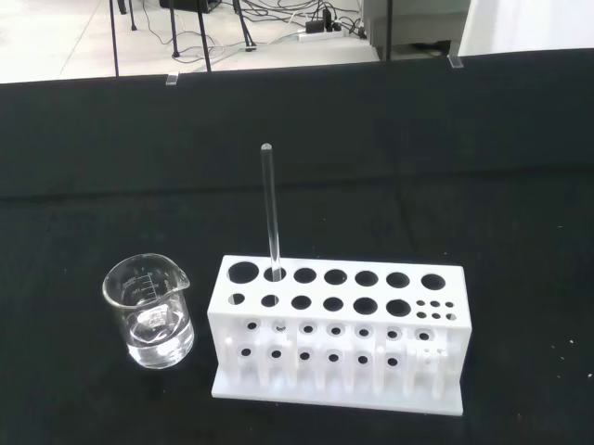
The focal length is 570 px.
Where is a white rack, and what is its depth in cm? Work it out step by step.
Location: (338, 337)
Edge pixels: (209, 321), (469, 341)
Size in the image = √((469 - 209)² + (341 - 321)²) = 261 px
Real size ≈ 22.7 cm
Distance from the camera = focal length × real size / size in the image = 570 × 22.7 / 261 = 49.6 cm
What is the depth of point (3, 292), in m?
0.65
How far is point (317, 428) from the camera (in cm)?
50.8
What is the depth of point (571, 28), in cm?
129.3
